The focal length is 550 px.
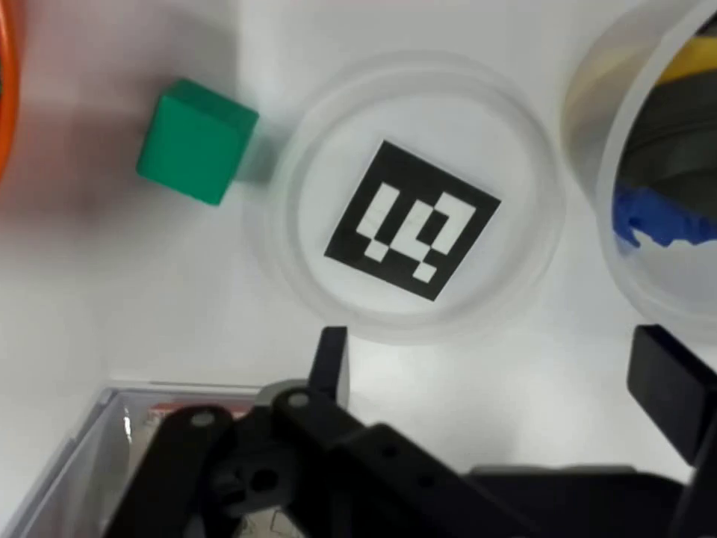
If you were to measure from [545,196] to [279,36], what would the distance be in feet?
0.39

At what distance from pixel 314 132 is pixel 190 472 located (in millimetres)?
146

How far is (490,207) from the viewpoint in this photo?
22.4 centimetres

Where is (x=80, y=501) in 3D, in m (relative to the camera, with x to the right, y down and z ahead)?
(-0.111, 0.093, 0.225)

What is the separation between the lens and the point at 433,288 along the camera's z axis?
24.3 cm

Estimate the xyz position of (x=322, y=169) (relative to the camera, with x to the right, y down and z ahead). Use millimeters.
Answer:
(-14, -39, 218)

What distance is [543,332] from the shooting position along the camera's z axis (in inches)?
10.00

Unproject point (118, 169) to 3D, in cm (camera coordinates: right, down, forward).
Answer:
(-9.3, -3.8, 21.8)

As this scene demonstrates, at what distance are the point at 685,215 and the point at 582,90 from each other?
0.186 ft

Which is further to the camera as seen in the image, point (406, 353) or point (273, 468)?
point (406, 353)

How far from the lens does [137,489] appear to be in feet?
0.30

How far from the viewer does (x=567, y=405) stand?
27.6cm

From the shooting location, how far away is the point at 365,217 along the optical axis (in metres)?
0.23

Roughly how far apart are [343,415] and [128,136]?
15.3cm

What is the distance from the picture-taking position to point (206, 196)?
19.1 centimetres

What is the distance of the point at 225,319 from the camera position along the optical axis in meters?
0.25

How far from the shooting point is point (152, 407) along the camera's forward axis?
259 mm

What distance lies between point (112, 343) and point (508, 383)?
18.9 centimetres

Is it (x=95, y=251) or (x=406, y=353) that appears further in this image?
(x=406, y=353)

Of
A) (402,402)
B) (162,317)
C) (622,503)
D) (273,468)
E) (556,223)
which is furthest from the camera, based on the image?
(402,402)

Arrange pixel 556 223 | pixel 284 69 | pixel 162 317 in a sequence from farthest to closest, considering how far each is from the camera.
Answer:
pixel 162 317
pixel 556 223
pixel 284 69

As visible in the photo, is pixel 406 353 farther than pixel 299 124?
Yes

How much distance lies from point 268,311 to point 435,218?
3.38 inches
